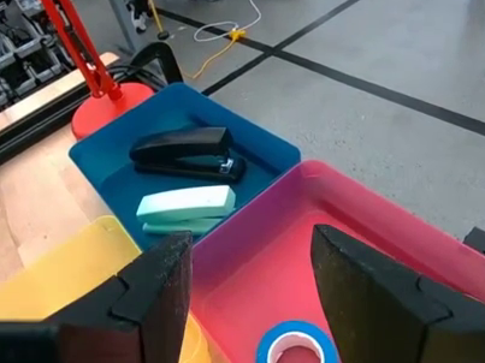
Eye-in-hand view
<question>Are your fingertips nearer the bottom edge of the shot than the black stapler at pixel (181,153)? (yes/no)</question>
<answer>Yes.</answer>
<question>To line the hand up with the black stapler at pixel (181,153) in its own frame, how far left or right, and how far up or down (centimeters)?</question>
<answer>The alignment correction needed for the black stapler at pixel (181,153) in the gripper's frame is 5.1 centimeters to the left and 8.7 centimeters down.</answer>
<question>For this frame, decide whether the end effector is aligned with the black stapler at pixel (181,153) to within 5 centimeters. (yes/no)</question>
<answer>no</answer>
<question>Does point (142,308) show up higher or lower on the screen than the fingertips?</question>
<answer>In the camera image, point (142,308) appears lower than the fingertips.</answer>
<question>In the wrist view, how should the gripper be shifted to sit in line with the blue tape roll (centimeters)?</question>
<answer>The sideways and vertical offset from the gripper's axis to the blue tape roll is 5.6 centimeters to the right and 17.1 centimeters down.</answer>
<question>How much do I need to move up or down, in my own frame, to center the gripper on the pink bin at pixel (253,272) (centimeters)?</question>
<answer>In the wrist camera image, the vertical offset of the pink bin from the gripper's pointing line is 16.9 centimeters down.</answer>
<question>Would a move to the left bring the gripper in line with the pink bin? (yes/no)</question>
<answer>no</answer>
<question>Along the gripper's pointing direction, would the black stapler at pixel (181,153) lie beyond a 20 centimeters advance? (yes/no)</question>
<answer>yes</answer>
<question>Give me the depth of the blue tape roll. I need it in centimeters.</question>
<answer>The depth of the blue tape roll is 31.1 centimeters.</answer>
